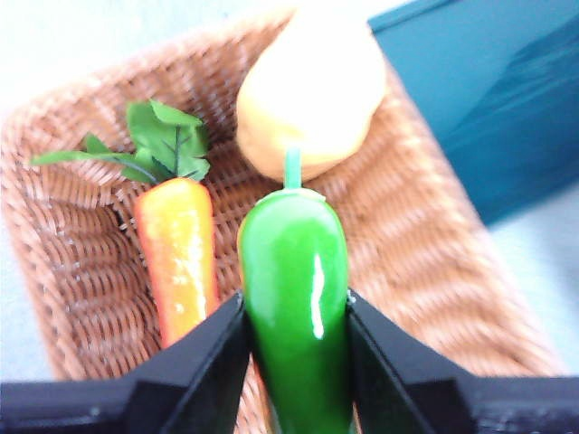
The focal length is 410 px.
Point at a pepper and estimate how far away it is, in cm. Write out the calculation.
Position in the image: (296, 299)
Opposite edges: (243, 300), (348, 289)
Size in the image = sqrt((348 - 243)**2 + (300 - 289)**2) = 106 px
Actual size ~ 2.7 cm
Depth = focal length * actual size / size in the image = 410 * 2.7 / 106 = 10.4 cm
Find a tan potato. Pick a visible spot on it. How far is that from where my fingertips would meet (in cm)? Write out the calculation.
Where the fingertips would meet: at (296, 300), depth ~ 13.3 cm
Tan potato: at (312, 95), depth ~ 19.1 cm
Ahead = object depth - fingertip depth = 19.1 - 13.3 = 5.8 cm
Right of the fingertips ~ 0.8 cm
Down from the fingertips ~ -8.4 cm
Straight-line distance = sqrt(ahead**2 + right**2 + down**2) = sqrt(5.8**2 + 0.8**2 + (-8.4)**2) = 10.2 cm
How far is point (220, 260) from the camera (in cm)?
24.7
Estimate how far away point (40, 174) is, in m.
0.21
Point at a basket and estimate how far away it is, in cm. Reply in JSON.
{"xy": [434, 272], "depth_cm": 21.4}
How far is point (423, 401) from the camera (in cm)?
7.3
